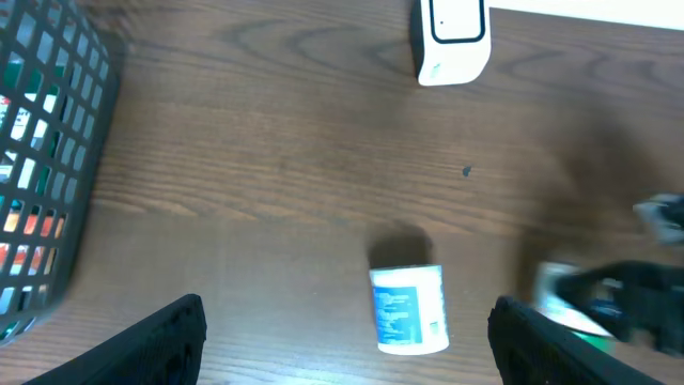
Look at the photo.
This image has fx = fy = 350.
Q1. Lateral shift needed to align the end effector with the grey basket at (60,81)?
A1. About 27.8 centimeters left.

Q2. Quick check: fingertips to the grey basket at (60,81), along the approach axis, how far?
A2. Roughly 27.7 centimeters ahead of the tips.

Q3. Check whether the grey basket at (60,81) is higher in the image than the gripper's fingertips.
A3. Yes.

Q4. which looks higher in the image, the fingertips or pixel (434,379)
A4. In the image, the fingertips appear higher than pixel (434,379).

